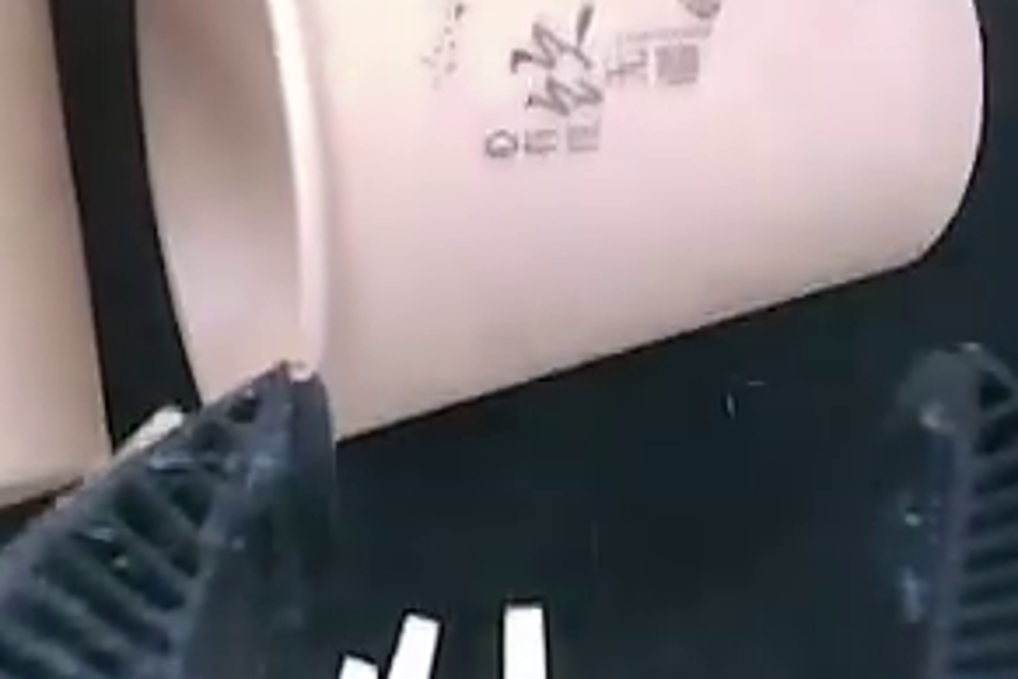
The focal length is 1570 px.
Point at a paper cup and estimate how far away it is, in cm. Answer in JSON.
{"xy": [495, 120], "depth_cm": 14.8}
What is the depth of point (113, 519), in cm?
10.9
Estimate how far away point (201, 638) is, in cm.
10.1
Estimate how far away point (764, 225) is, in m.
0.172
